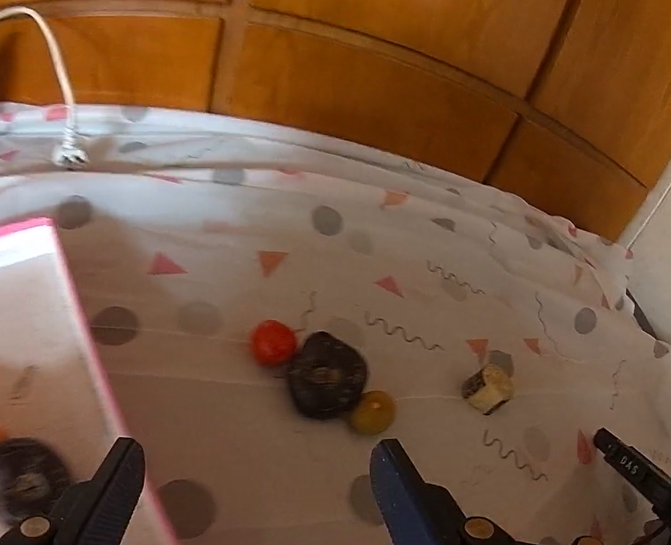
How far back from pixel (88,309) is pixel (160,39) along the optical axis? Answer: Taking pixel (88,309) as the reference, pixel (160,39) is farther away by 142 mm.
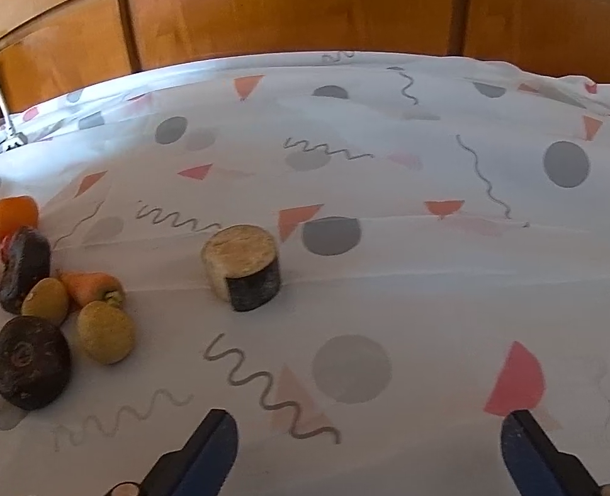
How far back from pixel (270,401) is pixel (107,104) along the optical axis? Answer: Taking pixel (270,401) as the reference, pixel (107,104) is farther away by 267 mm.
